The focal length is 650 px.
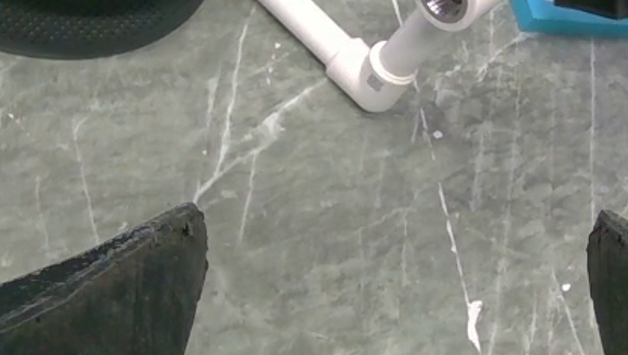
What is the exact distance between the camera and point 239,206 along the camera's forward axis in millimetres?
396

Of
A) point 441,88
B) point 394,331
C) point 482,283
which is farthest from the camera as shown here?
point 441,88

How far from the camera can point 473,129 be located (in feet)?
1.56

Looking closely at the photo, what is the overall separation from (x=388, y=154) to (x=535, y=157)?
0.412ft

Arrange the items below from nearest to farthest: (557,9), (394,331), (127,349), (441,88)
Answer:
1. (127,349)
2. (394,331)
3. (441,88)
4. (557,9)

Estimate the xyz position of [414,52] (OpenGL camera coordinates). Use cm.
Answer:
(6.0, 7.4, -37.6)

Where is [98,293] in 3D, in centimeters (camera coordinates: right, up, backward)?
(-3.2, -1.8, -10.7)

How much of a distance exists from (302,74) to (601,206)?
25.4 cm

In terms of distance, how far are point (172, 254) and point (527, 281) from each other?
14.02 inches

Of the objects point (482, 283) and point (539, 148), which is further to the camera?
point (539, 148)

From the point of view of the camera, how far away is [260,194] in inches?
15.92

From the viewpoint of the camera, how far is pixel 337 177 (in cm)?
42.4

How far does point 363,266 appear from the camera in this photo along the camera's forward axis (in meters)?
0.41

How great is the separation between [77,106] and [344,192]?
0.533 ft

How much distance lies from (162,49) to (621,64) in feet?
1.31

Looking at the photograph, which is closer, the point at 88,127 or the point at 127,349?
the point at 127,349

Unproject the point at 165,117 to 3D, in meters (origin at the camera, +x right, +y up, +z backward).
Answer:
(-0.086, 0.036, -0.404)

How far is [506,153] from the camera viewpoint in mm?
477

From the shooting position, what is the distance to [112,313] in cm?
11.2

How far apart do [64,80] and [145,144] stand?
57 mm

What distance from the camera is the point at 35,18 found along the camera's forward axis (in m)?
0.40

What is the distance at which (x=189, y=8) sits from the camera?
43.5cm

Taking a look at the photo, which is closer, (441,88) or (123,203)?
(123,203)
